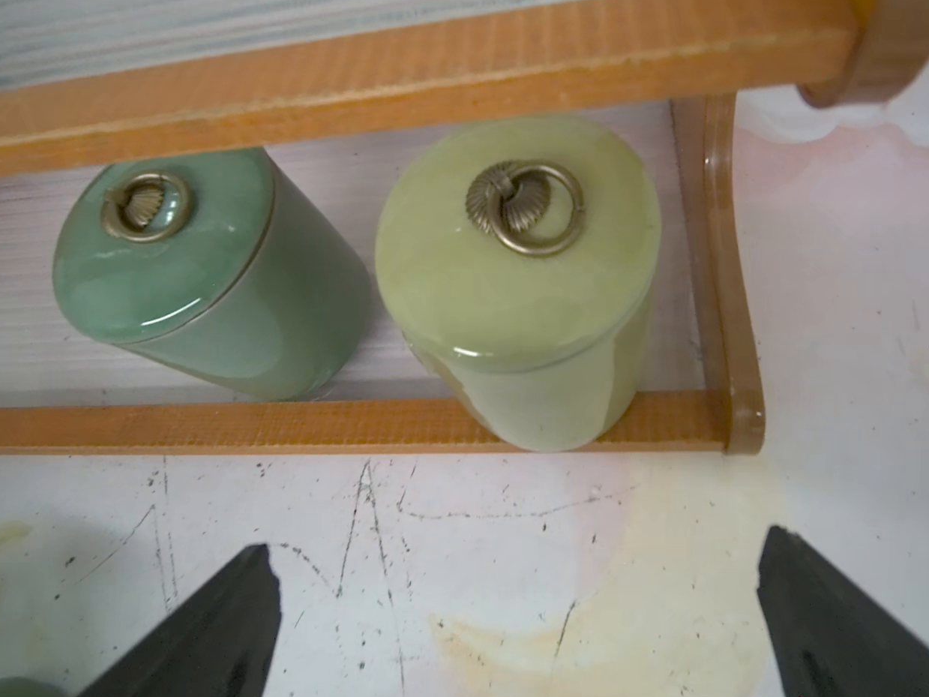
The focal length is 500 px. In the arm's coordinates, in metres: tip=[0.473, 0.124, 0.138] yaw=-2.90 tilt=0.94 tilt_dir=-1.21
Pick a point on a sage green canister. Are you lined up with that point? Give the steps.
Sage green canister: at (204, 270)
Going straight down, the gripper lands at: (564, 561)
Offset right in the image: about -0.099 m
Offset up in the image: about 0.074 m
Image right, in the arm's axes = (cos(yaw), sin(yaw)) = (cos(-2.90), sin(-2.90)) = (-0.971, -0.239)
Image up, in the arm's axes = (-sin(yaw), cos(yaw)) = (0.239, -0.971)
Move = offset right * image right + offset up * image up = -0.099 * (-0.971, -0.239) + 0.074 * (0.239, -0.971) = (0.114, -0.048) m
Target = tip + move = (0.473, 0.124) + (0.114, -0.048) = (0.587, 0.076) m
Distance to move = sqrt(0.114^2 + (-0.048)^2) = 0.124 m
Lined up (within 0.02 m)? 0.124 >= 0.02, so no
